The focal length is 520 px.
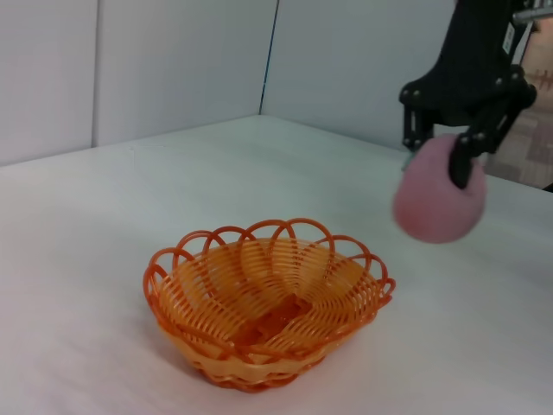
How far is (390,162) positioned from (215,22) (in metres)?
0.301

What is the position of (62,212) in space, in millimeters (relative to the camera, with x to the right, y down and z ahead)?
(-166, 2, 423)

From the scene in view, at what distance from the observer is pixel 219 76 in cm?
73.4

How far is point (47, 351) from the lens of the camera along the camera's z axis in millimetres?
273

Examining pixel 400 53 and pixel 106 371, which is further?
pixel 400 53

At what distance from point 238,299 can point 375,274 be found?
5.23 inches

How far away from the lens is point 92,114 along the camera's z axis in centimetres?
55.5

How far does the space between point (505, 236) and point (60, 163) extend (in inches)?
17.65

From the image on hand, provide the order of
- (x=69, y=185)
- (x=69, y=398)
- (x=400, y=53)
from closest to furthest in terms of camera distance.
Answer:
(x=69, y=398) → (x=69, y=185) → (x=400, y=53)

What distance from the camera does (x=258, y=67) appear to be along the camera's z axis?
821mm

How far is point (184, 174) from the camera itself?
0.552 m

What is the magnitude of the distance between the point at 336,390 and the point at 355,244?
0.623ft

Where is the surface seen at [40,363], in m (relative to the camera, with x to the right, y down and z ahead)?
(-0.115, 0.077, 0.265)

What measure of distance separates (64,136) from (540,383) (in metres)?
0.462

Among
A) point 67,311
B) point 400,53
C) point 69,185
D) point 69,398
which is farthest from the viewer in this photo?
point 400,53

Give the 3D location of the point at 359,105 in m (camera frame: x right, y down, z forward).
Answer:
(0.138, -0.162, 0.822)

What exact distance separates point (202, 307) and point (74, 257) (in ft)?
0.372

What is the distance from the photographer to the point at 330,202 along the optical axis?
21.50 inches

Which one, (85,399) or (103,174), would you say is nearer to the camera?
(85,399)

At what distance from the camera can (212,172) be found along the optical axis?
572mm

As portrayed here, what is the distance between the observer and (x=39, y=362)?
0.264m

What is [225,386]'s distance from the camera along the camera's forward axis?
26.8 centimetres
